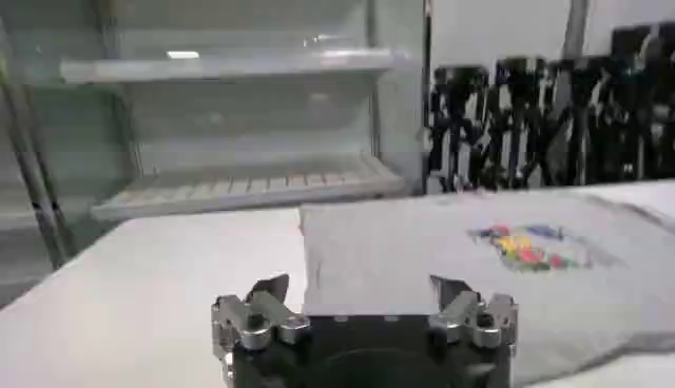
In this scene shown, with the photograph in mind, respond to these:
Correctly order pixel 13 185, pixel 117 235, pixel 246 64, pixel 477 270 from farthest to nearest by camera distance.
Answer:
1. pixel 13 185
2. pixel 246 64
3. pixel 117 235
4. pixel 477 270

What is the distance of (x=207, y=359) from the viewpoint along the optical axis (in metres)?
0.309

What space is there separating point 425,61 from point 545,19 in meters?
1.167

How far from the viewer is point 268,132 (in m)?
1.339

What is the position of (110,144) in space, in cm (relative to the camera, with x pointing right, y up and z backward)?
(-76.2, 17.9, -115.3)

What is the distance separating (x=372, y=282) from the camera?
0.419 m

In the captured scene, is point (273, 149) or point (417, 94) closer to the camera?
point (417, 94)

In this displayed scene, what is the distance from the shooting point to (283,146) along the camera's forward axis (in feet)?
4.473

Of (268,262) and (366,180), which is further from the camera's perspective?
(366,180)

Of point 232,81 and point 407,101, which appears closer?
point 407,101

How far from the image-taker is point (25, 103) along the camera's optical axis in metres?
0.782

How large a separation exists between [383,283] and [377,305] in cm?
4.5

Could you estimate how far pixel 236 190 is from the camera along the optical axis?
1059mm

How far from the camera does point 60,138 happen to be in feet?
2.892

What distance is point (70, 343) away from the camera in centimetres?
33.3

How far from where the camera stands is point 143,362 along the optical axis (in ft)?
1.009

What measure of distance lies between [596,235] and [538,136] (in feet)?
3.344

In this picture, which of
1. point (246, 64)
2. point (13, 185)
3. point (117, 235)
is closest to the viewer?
point (117, 235)

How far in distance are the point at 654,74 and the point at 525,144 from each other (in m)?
0.521

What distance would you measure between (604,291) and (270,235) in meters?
0.443

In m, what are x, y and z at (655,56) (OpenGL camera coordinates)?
(1.235, 0.554, -1.351)

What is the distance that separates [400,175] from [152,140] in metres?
0.910

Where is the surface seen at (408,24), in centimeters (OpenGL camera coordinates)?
(19.6, 48.6, -96.8)
